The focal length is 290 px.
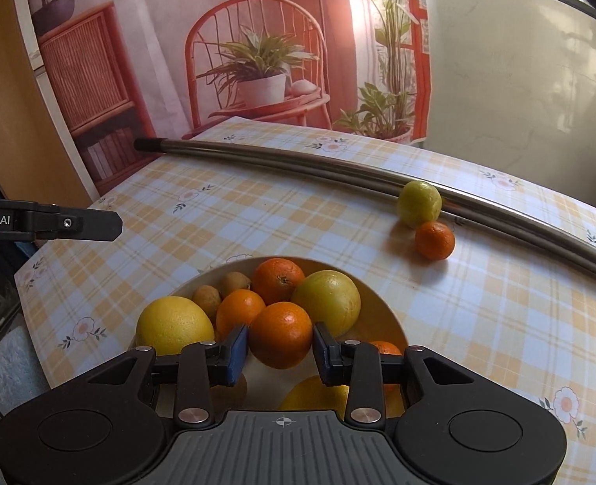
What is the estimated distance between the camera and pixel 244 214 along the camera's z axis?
1.091 ft

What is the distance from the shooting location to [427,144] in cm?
124.2

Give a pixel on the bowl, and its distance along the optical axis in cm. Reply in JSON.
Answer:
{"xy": [387, 320], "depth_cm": 18.3}

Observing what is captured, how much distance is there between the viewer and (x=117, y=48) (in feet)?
1.558

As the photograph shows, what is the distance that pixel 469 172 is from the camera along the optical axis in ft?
1.183

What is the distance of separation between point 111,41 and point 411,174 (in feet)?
2.288

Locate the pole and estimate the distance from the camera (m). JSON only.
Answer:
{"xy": [294, 161], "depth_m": 0.373}

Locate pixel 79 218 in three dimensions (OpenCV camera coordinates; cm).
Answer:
(-11.9, -1.5, 12.9)

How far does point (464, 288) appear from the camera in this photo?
22.0 centimetres

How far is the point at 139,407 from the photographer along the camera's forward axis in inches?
2.02

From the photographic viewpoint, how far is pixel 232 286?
0.214m

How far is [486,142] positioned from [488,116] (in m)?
0.126

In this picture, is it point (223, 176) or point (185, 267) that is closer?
point (185, 267)

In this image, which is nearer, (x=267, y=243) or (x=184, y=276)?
(x=184, y=276)

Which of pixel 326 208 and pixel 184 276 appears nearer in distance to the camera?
pixel 184 276

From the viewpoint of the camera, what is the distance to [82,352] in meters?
0.206

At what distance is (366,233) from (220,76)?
2.046 ft

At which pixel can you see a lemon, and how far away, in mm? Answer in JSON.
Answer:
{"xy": [174, 325], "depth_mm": 162}

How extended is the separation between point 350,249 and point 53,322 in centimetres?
33.6

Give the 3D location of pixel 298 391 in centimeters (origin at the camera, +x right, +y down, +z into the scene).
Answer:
(0.1, 7.2, 12.9)
